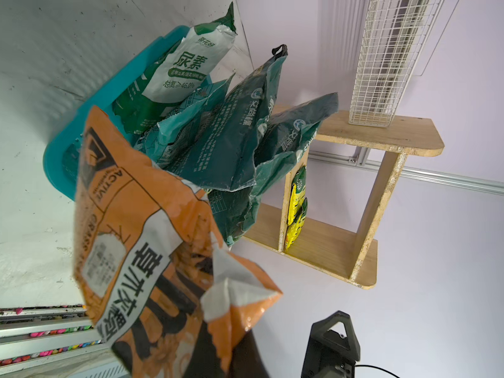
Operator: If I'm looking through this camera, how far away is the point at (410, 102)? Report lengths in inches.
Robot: 24.6 inches
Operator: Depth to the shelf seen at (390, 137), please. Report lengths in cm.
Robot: 47.1 centimeters
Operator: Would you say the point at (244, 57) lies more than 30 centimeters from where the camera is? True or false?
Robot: true
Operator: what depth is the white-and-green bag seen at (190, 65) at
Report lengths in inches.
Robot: 10.0 inches
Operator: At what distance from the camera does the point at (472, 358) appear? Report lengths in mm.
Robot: 653 millimeters
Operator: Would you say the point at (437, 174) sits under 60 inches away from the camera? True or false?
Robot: true
